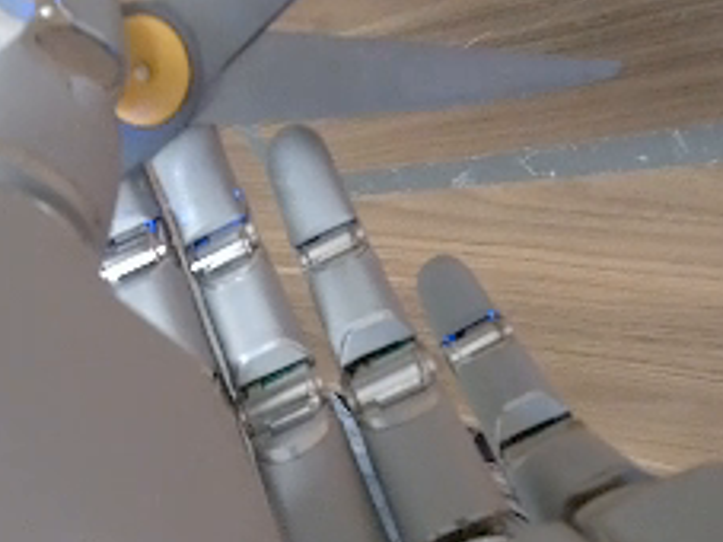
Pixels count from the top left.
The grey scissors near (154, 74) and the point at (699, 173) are 28.8 centimetres apart.
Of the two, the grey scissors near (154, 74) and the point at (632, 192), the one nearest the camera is the grey scissors near (154, 74).
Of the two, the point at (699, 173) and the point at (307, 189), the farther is the point at (699, 173).
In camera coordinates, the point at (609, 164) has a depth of 37.5 centimetres.
